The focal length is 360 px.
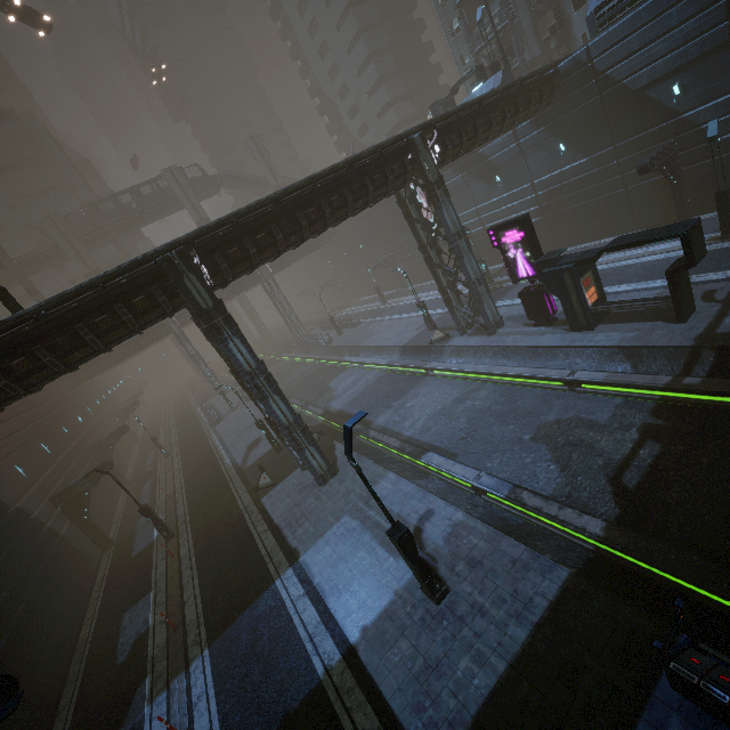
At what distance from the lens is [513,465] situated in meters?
14.1

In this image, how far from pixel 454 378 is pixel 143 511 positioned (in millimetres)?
19231

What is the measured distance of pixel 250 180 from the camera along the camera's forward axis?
198 feet

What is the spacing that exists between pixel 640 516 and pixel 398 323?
89.9 ft

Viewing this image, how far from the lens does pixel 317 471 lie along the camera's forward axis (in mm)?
17312

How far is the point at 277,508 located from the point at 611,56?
103 ft

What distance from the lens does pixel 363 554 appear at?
495 inches

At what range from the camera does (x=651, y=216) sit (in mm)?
24500

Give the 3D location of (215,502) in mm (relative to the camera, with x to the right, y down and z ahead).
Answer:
(-9021, 8267, 21953)

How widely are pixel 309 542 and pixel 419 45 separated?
6696 cm

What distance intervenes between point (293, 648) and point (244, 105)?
87.4 meters

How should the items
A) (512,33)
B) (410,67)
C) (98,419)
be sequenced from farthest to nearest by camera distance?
(410,67)
(98,419)
(512,33)

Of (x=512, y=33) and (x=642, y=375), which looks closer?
(x=642, y=375)

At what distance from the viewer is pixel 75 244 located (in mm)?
48125

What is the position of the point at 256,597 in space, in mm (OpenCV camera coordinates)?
(-4001, 8526, 13406)

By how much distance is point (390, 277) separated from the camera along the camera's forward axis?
5156 centimetres

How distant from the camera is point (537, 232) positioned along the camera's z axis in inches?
1228

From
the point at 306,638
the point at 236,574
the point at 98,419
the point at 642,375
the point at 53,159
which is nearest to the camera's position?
the point at 306,638

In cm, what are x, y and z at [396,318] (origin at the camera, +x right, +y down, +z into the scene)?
(326, -480, 3791)

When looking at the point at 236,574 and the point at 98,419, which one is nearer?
the point at 236,574

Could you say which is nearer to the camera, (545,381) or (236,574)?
(236,574)

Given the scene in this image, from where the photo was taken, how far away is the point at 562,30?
3331 cm

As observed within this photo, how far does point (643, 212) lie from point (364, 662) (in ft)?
99.2
